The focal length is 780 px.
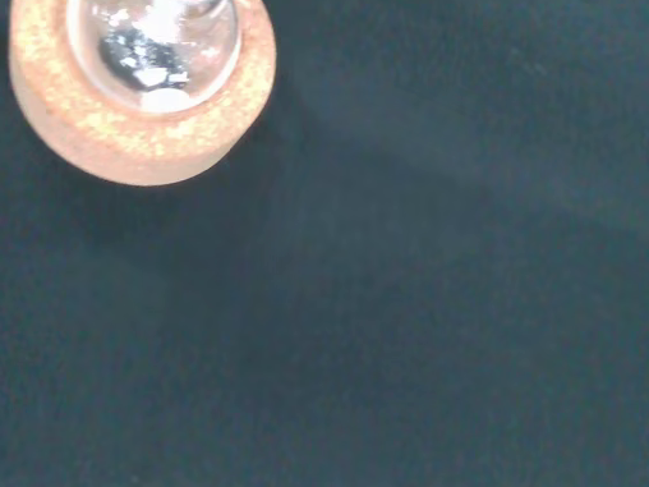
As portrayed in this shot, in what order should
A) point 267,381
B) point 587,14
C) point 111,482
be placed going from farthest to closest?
point 587,14
point 267,381
point 111,482

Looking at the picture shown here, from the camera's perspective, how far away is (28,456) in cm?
22.6

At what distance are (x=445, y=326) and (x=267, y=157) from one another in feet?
0.29

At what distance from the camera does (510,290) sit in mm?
301

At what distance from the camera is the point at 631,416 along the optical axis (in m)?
0.31

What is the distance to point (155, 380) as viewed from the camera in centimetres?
24.3

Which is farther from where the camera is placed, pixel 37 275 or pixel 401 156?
pixel 401 156

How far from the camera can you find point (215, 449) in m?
0.25

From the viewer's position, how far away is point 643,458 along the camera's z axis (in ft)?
1.02

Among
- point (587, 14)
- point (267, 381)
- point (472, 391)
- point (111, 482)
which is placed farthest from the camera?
point (587, 14)

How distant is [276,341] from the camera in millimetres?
261

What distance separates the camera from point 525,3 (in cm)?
33.3

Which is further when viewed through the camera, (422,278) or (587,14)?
(587,14)

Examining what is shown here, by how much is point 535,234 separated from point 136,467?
17.4cm

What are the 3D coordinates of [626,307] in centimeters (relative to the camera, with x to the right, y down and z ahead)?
(12.3, 2.6, 32.2)

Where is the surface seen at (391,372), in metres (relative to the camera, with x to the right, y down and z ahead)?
(0.024, 0.045, 0.275)

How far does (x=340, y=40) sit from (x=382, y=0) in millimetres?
27

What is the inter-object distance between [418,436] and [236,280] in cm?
8.4

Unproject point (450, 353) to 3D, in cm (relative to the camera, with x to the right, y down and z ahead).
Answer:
(4.6, 4.0, 28.6)

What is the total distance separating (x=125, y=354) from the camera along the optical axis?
9.51 inches

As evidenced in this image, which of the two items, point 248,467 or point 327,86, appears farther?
point 327,86

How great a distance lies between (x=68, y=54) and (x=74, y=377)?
95 millimetres

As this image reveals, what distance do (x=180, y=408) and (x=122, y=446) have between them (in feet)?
0.07
